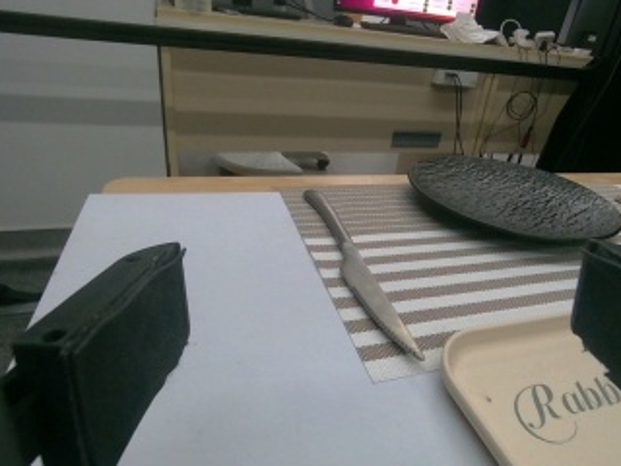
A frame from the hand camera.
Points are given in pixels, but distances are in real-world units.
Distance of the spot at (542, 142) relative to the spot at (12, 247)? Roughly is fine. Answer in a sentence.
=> The distance of the spot at (12, 247) from the spot at (542, 142) is about 199 centimeters.
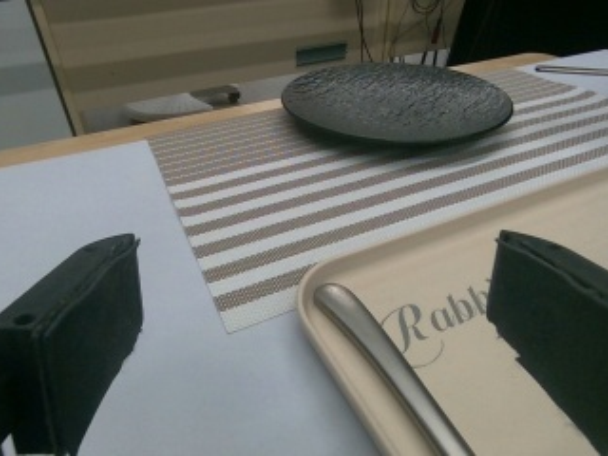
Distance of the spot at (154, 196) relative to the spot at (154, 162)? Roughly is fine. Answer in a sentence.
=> The distance of the spot at (154, 162) from the spot at (154, 196) is about 5 centimeters.
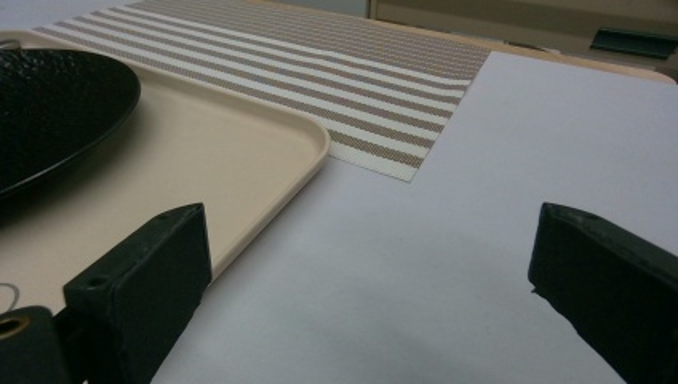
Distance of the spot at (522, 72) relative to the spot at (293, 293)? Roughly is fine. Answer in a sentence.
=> The distance of the spot at (293, 293) from the spot at (522, 72) is about 30 centimeters.
